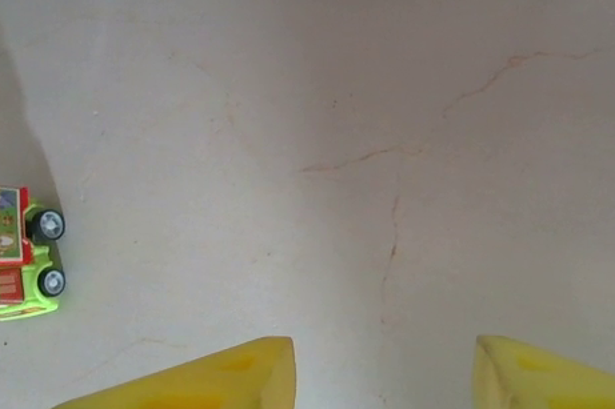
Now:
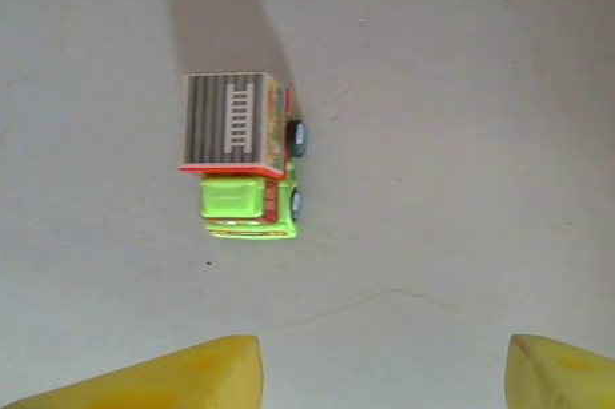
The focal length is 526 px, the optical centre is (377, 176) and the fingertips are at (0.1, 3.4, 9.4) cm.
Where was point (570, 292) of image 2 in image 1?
[276, 316]
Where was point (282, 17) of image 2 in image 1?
[40, 125]
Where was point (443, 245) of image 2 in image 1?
[173, 293]
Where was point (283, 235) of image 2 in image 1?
[42, 309]
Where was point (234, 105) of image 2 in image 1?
out of view
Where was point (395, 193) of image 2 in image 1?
[133, 255]
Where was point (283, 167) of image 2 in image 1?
[23, 254]
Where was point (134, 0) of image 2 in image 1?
out of view
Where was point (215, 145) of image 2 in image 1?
out of view
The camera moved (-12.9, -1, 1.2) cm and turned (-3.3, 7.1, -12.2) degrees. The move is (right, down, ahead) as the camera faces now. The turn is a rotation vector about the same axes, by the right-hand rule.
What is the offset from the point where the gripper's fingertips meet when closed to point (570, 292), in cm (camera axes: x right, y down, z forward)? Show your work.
Same point in image 1: (276, 316)
Lens distortion: small
With the camera's turn undone = (276, 316) rotated by (3.3, -7.1, 12.2) degrees = (183, 257)
Shift in x = 183 - 570 = -387 px
Pixels from centre = 183 - 377 = -194 px
Depth = (focal length · move right - pixels from centre · move ahead) / shift = (526 · (-12.9) - (-194) · 1.2) / (-387) = (-6785.4 - (-232.8)) / (-387) = -6552.6 / (-387) = 16.9 cm
Right of the camera = (x - centre x) · depth / focal length = (570 - 377) · 16.9 / 526 = 6.2 cm
Down from the camera = (y - centre y) · depth / focal length = (292 - 176) · 16.9 / 526 = 3.7 cm
Offset = (right, down, depth) - fingertips = (6.2, 3.7, 16.9) - (0.1, 3.4, 9.4) = (6.1, 0.3, 7.5) cm
If I closed now, would that point be between the fingertips? no
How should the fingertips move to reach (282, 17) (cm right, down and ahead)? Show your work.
Same point in image 1: (40, 125)
Lens distortion: small
With the camera's turn undone = (40, 125) rotated by (3.3, -7.1, 12.2) degrees = (-40, 3)
Shift in x = -40 - 282 = -322 px
Pixels from centre = -40 - 377 = -417 px
Depth = (focal length · move right - pixels from centre · move ahead) / shift = (526 · (-12.9) - (-417) · 1.2) / (-322) = (-6785.4 - (-500.4)) / (-322) = -6285 / (-322) = 19.5 cm
Right of the camera = (x - centre x) · depth / focal length = (282 - 377) · 19.5 / 526 = -3.5 cm
Down from the camera = (y - centre y) · depth / focal length = (17 - 176) · 19.5 / 526 = -5.9 cm
Offset = (right, down, depth) - fingertips = (-3.5, -5.9, 19.5) - (0.1, 3.4, 9.4) = (-3.6, -9.3, 10.1) cm
If I closed now, would that point be between the fingertips? no
